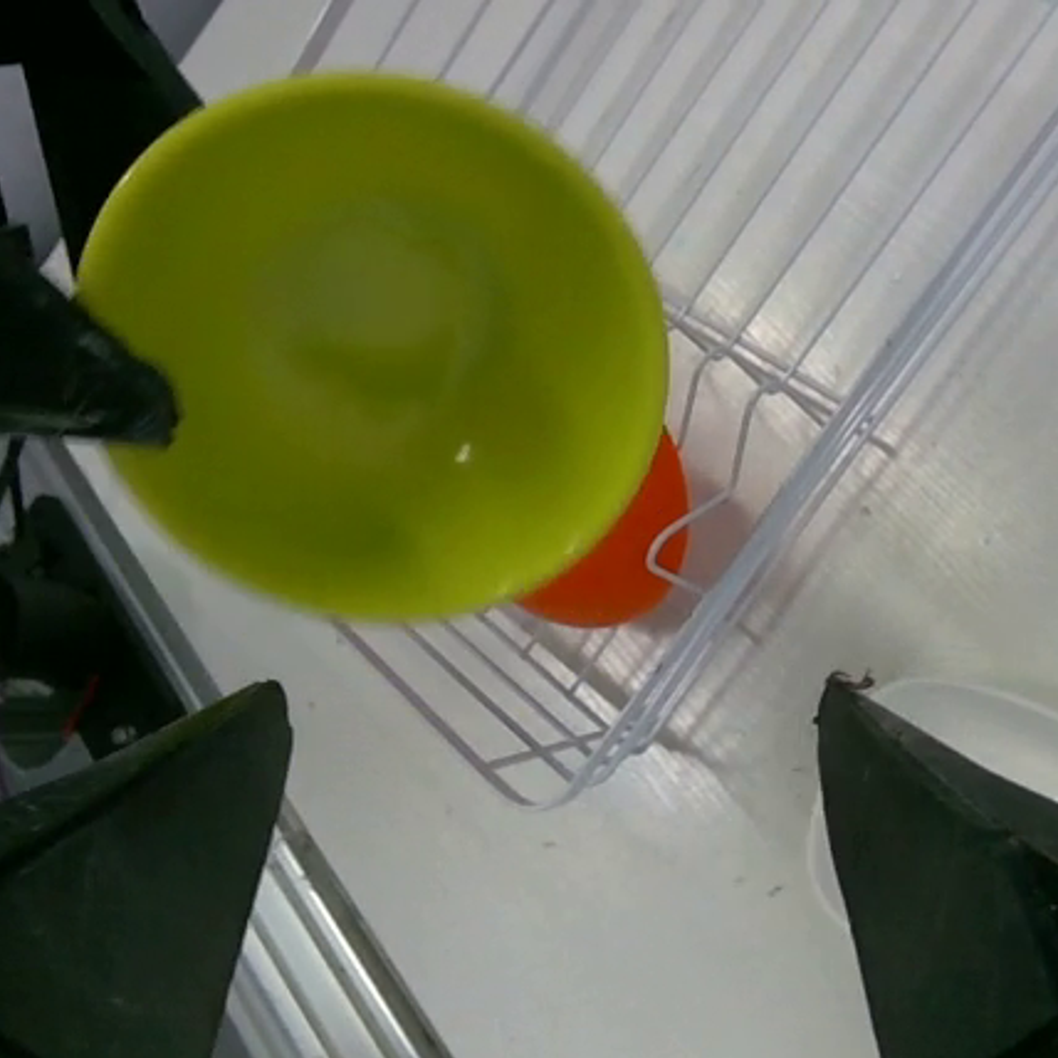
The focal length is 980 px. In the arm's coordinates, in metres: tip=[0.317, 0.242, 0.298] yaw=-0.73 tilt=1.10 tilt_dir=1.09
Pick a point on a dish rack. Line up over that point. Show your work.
Dish rack: pixel (824, 166)
Going straight down, the gripper lands at: (880, 732)
Error right in the picture ≈ -0.012 m
Error up in the picture ≈ 0.255 m
Picture right, in the arm's axes = (cos(yaw), sin(yaw)) = (cos(-0.73), sin(-0.73)) = (0.745, -0.667)
Picture up, in the arm's axes = (-sin(yaw), cos(yaw)) = (0.667, 0.745)
Move = error right × picture right + error up × picture up = -0.012 × (0.745, -0.667) + 0.255 × (0.667, 0.745) = (0.161, 0.198) m
New position = tip + move = (0.317, 0.242) + (0.161, 0.198) = (0.478, 0.440) m
Length of the move = √(0.161² + 0.198²) = 0.255 m
Lined up before the move (within 0.02 m)? 0.255 ≥ 0.02, so no
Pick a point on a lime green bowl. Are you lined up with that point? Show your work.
Lime green bowl: pixel (396, 307)
Going straight down, the gripper lands at: (880, 732)
Error right in the picture ≈ -0.048 m
Error up in the picture ≈ 0.083 m
Picture right, in the arm's axes = (cos(yaw), sin(yaw)) = (cos(-0.73), sin(-0.73)) = (0.745, -0.667)
Picture up, in the arm's axes = (-sin(yaw), cos(yaw)) = (0.667, 0.745)
Move = error right × picture right + error up × picture up = -0.048 × (0.745, -0.667) + 0.083 × (0.667, 0.745) = (0.020, 0.094) m
New position = tip + move = (0.317, 0.242) + (0.020, 0.094) = (0.337, 0.336) m
Length of the move = √(0.020² + 0.094²) = 0.096 m
Lined up (within 0.02 m)? 0.096 ≥ 0.02, so no
